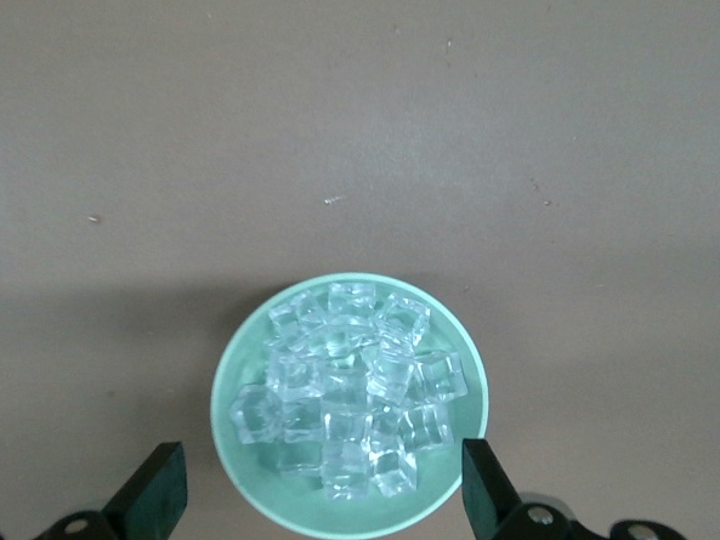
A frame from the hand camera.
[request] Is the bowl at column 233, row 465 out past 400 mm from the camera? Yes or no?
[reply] no
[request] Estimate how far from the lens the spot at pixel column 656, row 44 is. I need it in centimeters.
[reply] 27.7 cm
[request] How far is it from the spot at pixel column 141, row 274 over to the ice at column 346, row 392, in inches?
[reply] 5.2 in
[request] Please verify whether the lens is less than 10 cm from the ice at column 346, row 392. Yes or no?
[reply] no
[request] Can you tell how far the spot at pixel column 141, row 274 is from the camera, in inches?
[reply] 10.3 in
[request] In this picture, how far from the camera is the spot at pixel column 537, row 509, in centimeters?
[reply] 10.5 cm
